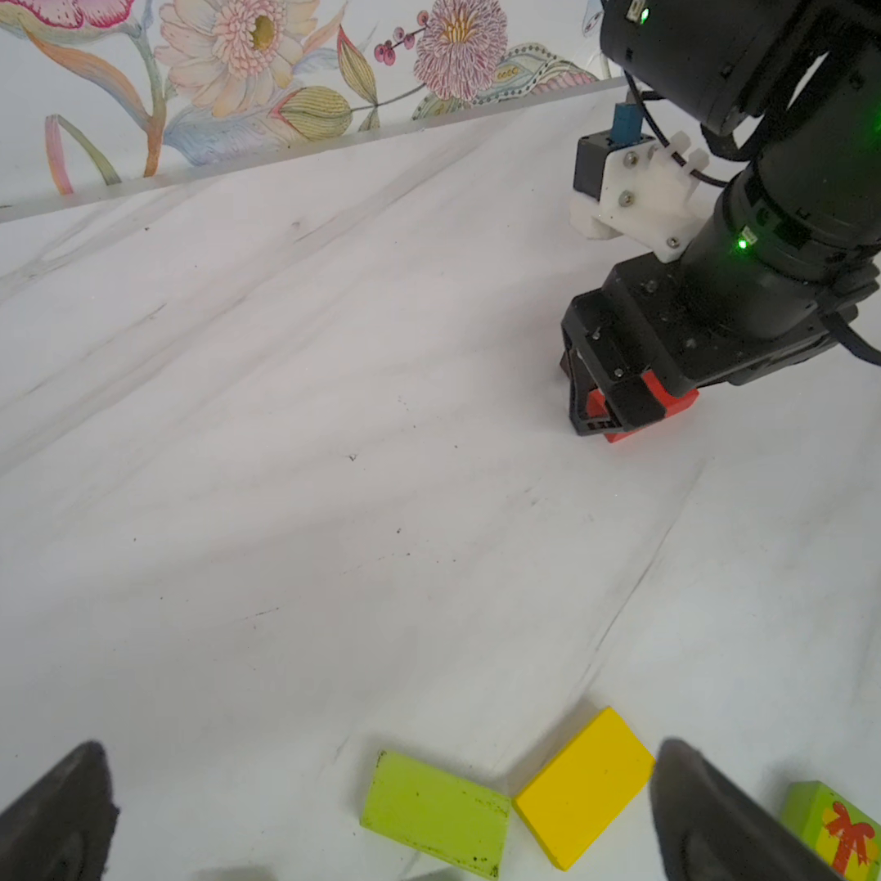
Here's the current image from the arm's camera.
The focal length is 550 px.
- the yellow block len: 60 millimeters
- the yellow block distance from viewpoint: 243 millimeters
